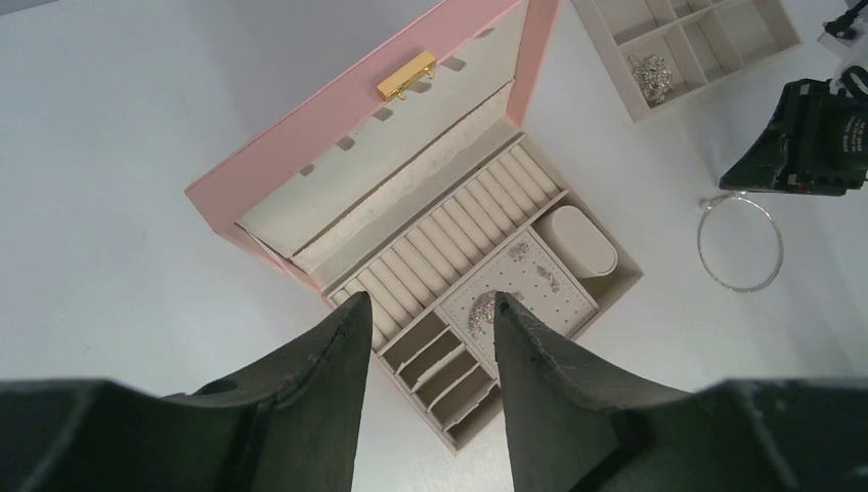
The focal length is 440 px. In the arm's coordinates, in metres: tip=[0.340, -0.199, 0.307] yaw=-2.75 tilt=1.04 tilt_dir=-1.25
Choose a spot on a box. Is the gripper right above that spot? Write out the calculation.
Box: at (390, 194)
Where the gripper would land: (401, 309)
Error right in the image: about -0.011 m
Error up in the image: about 0.088 m
Image right, in the arm's axes = (cos(yaw), sin(yaw)) = (cos(-2.75), sin(-2.75)) = (-0.924, -0.382)
Image up, in the arm's axes = (-sin(yaw), cos(yaw)) = (0.382, -0.924)
Move = error right * image right + error up * image up = -0.011 * (-0.924, -0.382) + 0.088 * (0.382, -0.924) = (0.044, -0.077) m
Target = tip + move = (0.340, -0.199) + (0.044, -0.077) = (0.384, -0.276) m
Length of the move = sqrt(0.044^2 + (-0.077)^2) = 0.089 m
Lined up (within 0.02 m)? 0.089 >= 0.02, so no
